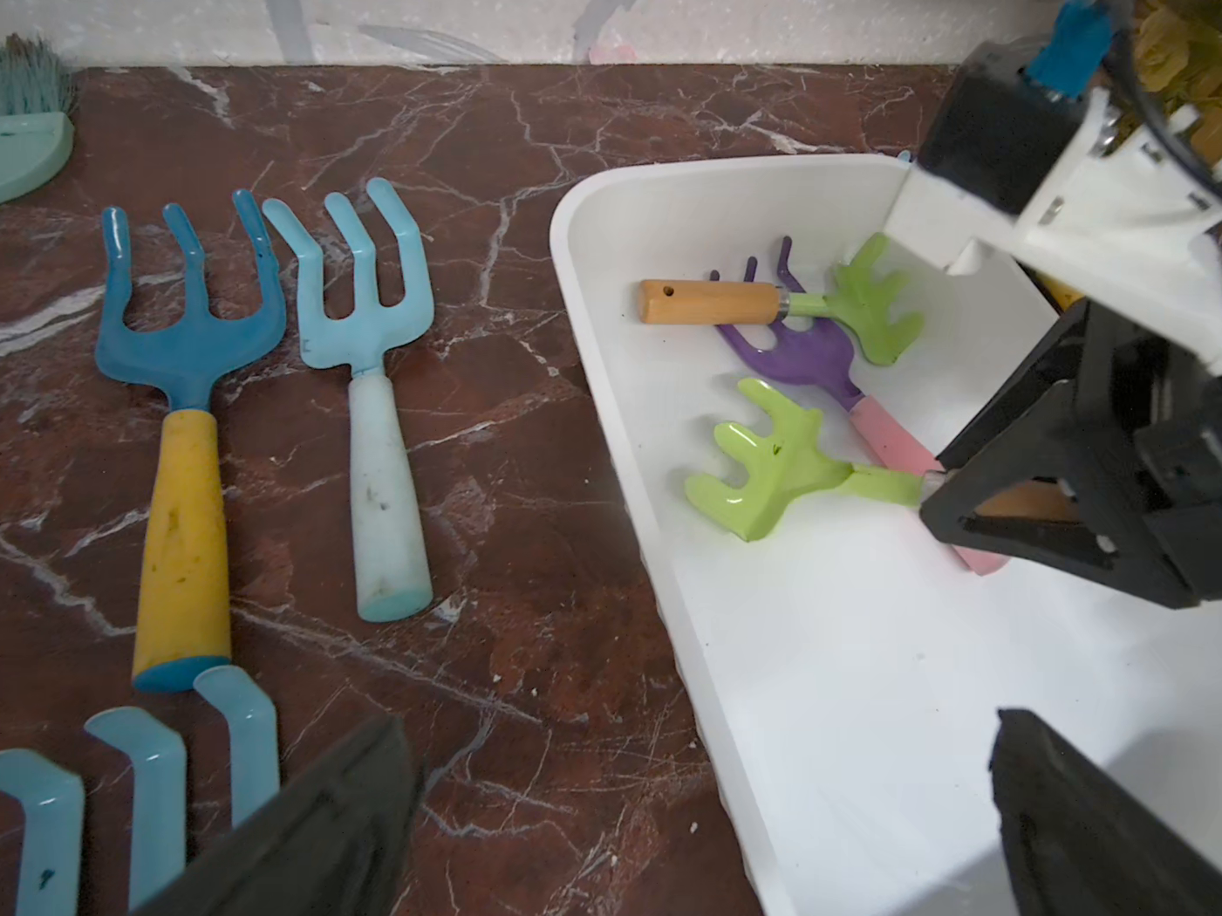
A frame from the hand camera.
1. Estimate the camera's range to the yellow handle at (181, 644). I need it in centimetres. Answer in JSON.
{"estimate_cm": 19.3}
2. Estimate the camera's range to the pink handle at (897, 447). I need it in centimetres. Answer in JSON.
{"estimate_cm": 30.8}
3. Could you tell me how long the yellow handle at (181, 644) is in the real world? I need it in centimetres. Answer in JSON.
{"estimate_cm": 10.2}
